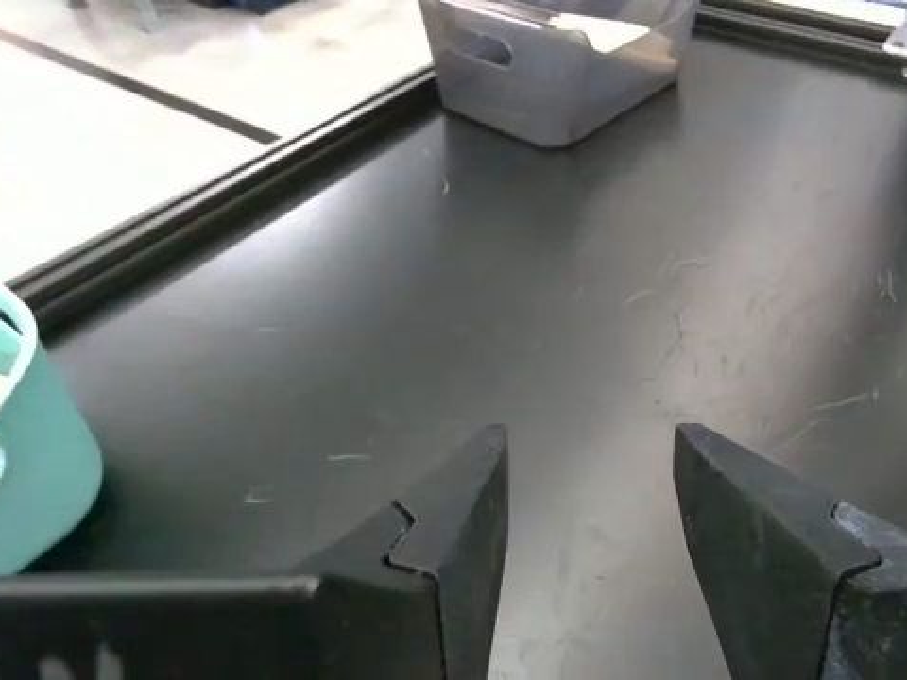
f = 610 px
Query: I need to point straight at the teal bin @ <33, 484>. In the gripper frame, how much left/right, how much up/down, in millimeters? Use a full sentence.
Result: The in-plane displacement from the gripper axis to the teal bin @ <33, 484> amounts to 182 millimeters to the left and 59 millimeters down.
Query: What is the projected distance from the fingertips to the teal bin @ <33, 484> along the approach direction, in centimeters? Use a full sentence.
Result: Depth-wise, along the approach, the teal bin @ <33, 484> lies in front of the fingers by 8.0 centimeters.
